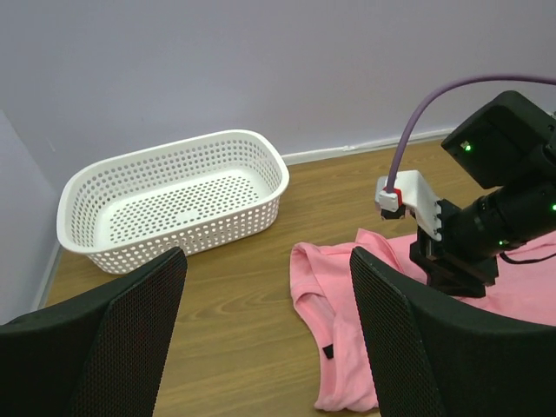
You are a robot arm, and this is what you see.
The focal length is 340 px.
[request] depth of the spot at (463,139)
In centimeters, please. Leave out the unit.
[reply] 30.1
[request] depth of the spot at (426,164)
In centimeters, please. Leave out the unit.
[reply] 69.7
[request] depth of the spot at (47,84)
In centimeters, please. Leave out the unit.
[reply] 57.1
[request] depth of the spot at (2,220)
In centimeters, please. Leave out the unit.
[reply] 51.6
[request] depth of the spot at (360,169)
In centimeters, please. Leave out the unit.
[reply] 69.4
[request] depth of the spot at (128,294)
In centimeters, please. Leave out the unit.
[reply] 9.5
